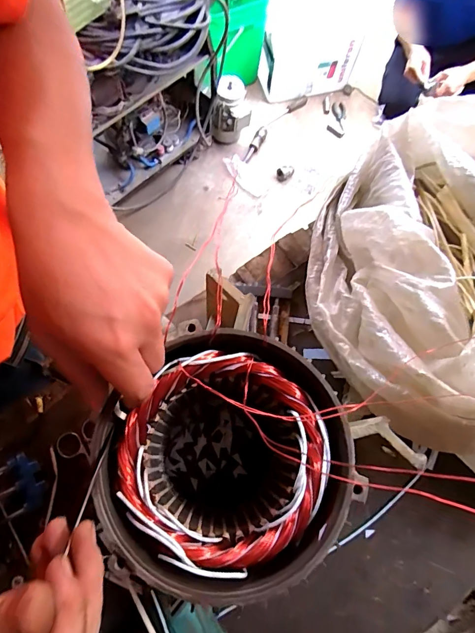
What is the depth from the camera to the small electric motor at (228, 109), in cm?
153.5
